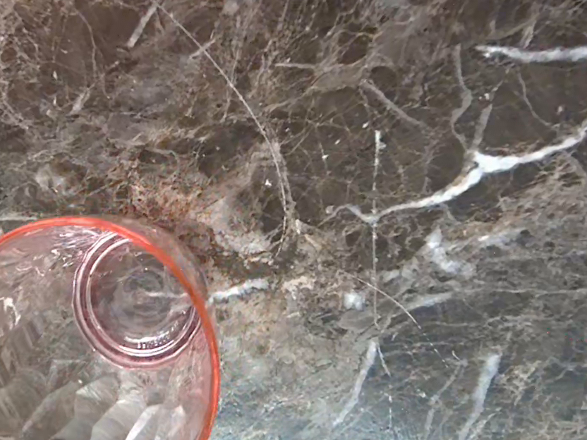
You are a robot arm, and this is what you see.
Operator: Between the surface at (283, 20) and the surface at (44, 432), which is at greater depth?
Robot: the surface at (283, 20)
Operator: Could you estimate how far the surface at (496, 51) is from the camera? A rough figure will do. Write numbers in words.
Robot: twenty-three centimetres
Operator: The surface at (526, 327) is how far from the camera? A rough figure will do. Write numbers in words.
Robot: twenty-four centimetres
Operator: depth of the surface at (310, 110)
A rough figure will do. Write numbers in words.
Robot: twenty-two centimetres
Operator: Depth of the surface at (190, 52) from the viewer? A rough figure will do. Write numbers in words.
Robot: twenty-one centimetres
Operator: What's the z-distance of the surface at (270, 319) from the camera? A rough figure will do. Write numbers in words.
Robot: twenty-three centimetres
